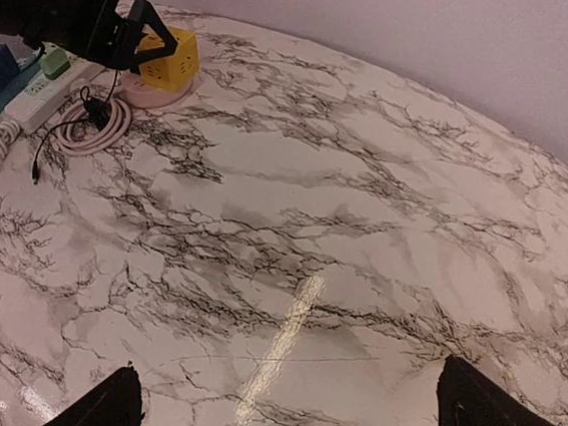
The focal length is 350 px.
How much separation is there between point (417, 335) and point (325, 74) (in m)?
0.377

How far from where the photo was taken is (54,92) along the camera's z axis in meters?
0.410

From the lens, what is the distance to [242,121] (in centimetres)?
42.3

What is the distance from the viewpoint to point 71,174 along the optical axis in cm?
37.0

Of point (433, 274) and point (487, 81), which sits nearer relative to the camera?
point (433, 274)

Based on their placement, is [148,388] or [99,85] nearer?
[148,388]

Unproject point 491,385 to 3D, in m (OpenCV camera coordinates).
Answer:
(0.055, 0.046, 0.072)

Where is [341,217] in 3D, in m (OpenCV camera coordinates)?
(0.060, 0.004, 0.358)

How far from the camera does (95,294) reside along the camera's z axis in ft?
0.974

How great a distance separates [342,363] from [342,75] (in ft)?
1.302

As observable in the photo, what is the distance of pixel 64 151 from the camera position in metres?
0.388

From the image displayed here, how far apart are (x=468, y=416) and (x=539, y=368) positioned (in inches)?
12.42

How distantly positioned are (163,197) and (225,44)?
0.308 m

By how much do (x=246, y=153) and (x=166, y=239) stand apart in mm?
135

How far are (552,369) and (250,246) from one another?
360mm

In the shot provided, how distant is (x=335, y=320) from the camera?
30.1 cm

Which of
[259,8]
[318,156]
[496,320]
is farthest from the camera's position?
[259,8]

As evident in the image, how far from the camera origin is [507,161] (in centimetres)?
42.1

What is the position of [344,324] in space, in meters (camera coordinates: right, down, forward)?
(0.054, 0.100, 0.299)

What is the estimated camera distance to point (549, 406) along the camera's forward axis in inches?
9.84

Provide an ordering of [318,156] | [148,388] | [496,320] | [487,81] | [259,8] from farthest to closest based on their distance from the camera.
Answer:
[259,8]
[487,81]
[318,156]
[496,320]
[148,388]

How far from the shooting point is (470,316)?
30.5 centimetres
